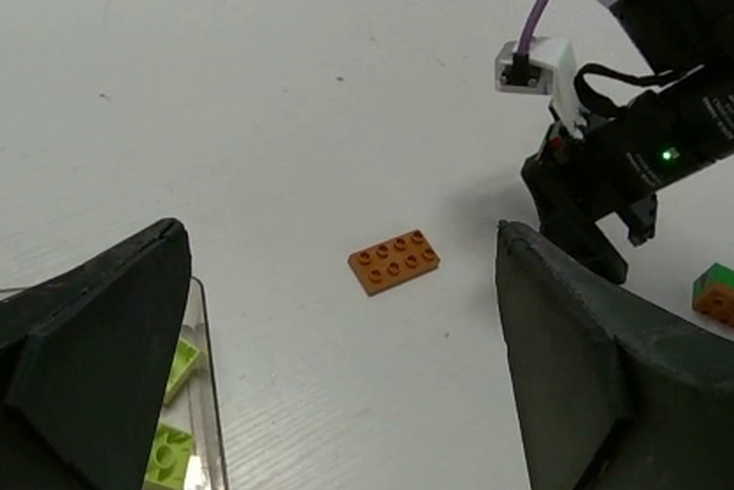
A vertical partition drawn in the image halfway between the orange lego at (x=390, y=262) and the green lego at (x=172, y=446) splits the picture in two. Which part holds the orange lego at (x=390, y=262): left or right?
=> Right.
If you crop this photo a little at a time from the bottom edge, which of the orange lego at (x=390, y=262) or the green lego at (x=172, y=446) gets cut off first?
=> The green lego.
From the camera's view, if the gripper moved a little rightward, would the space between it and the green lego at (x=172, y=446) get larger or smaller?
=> Larger.
